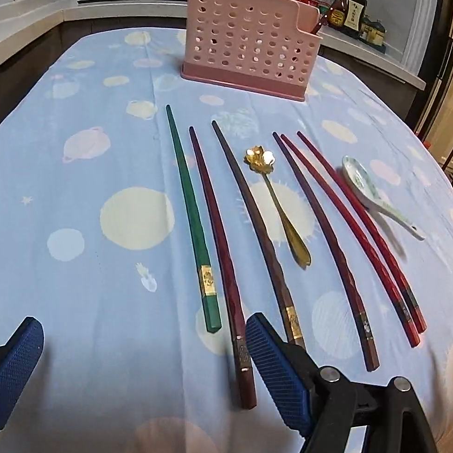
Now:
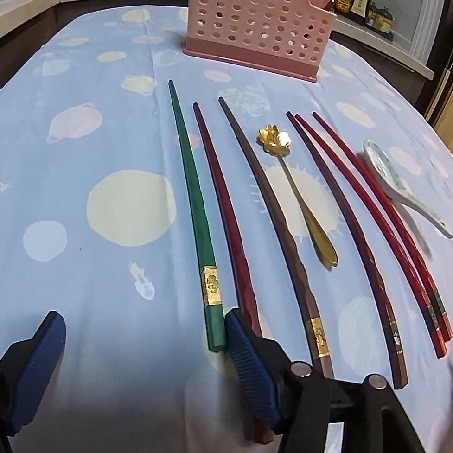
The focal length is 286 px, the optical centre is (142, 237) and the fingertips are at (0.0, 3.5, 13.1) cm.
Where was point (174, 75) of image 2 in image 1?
[172, 100]
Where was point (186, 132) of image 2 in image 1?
[183, 154]
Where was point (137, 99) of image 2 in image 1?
[140, 124]
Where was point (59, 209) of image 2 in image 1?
[75, 220]
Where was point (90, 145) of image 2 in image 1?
[100, 165]
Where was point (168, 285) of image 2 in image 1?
[168, 280]
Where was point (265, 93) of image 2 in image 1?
[255, 115]
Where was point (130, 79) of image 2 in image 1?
[133, 104]
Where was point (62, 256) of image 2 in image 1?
[81, 257]
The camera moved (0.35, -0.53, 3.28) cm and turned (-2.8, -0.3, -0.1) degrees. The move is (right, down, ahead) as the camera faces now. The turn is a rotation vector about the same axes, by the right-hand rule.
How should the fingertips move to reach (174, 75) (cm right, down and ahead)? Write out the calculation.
In image 1: (172, 100)
Lens distortion: too large to triangulate
Estimated depth: about 25.6 cm
Right of the camera: about 3.2 cm
Down from the camera: about -16.5 cm
Offset = (right, down, depth) - fingertips = (3.2, -16.5, 25.6) - (0.0, 3.5, 13.1) = (3.2, -20.0, 12.5) cm
Between the fingers? no
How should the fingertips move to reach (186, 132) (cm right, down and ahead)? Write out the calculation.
In image 1: (183, 154)
Lens distortion: small
Without the rotation = (183, 154) rotated by (2.8, 0.3, 0.1) degrees = (185, 139)
Disparity in y = 139 - 132 = 7 px, too small to triangulate
Estimated depth: about 19.7 cm
Right of the camera: about 3.2 cm
Down from the camera: about -7.7 cm
Offset = (right, down, depth) - fingertips = (3.2, -7.7, 19.7) - (0.0, 3.5, 13.1) = (3.2, -11.2, 6.6) cm
Between the fingers? no
